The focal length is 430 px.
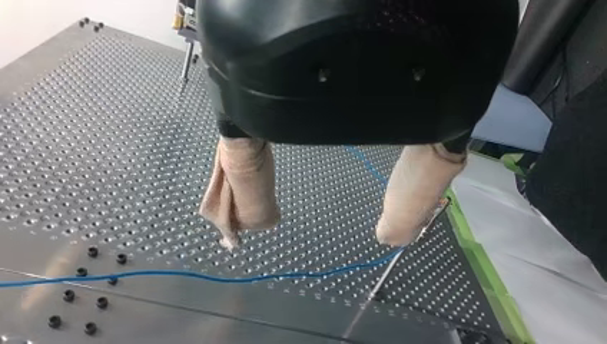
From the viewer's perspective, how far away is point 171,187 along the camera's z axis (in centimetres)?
59.7

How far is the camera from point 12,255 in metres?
0.42

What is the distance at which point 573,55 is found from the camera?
4.544ft

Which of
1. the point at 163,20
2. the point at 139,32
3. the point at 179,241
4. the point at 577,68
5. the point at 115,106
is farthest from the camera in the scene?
the point at 577,68

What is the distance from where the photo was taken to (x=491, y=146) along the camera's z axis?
1236 millimetres

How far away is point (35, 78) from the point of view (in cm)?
69.0

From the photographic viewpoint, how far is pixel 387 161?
93.1 centimetres

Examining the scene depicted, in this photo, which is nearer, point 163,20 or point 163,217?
point 163,217

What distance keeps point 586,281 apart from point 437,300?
1.326ft

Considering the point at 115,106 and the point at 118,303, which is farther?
the point at 115,106

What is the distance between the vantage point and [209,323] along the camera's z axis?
0.44 meters

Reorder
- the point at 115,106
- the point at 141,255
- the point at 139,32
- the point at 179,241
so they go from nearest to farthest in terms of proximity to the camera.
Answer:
the point at 141,255, the point at 179,241, the point at 115,106, the point at 139,32

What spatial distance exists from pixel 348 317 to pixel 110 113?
479mm

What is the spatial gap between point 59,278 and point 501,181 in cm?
99.5

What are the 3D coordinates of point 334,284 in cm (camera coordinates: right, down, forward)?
(3.3, 12.7, 55.9)

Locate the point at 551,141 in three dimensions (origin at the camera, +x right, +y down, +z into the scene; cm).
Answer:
(58.3, -10.6, 104.7)

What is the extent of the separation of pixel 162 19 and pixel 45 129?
26.31 inches

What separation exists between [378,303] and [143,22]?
91.4cm

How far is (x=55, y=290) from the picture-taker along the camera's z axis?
40.9 centimetres

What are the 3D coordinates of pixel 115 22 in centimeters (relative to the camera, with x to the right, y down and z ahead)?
(-45.0, -38.0, 101.8)

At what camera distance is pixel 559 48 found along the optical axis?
144.8 centimetres

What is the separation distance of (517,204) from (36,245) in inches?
37.42

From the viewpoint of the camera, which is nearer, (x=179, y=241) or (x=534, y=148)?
(x=179, y=241)
